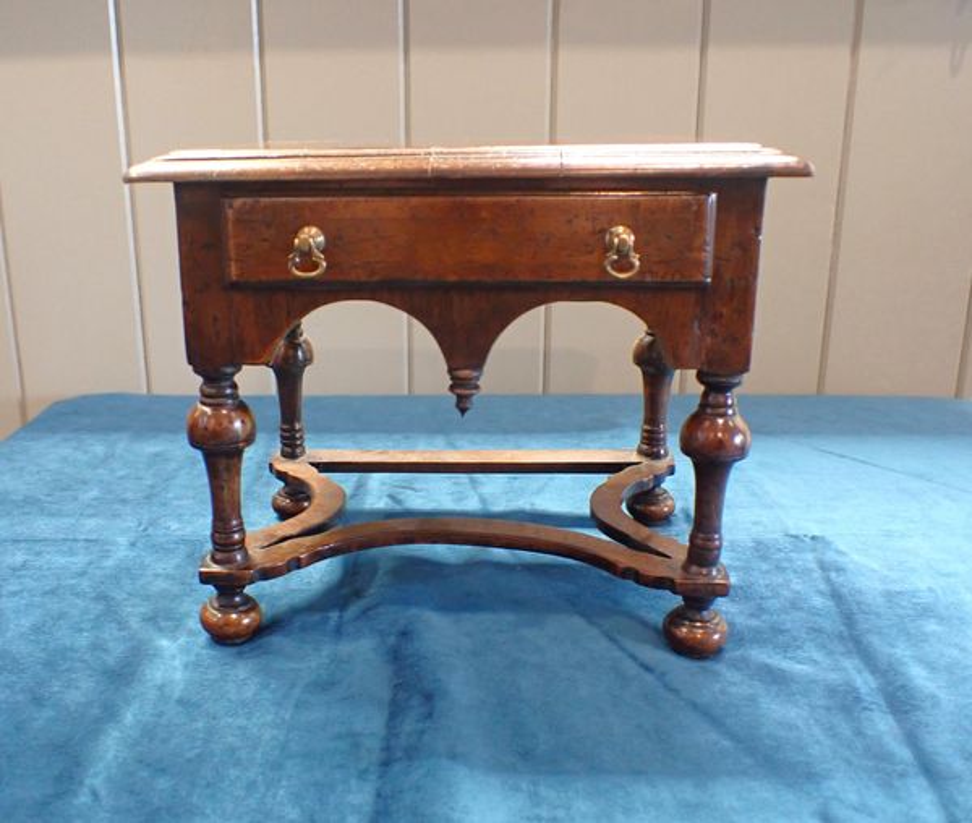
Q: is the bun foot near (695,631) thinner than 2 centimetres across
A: no
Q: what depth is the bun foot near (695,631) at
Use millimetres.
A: About 698 millimetres.
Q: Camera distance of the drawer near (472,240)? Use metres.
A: That's 0.657 metres.
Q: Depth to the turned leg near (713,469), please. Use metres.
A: About 0.690 metres.
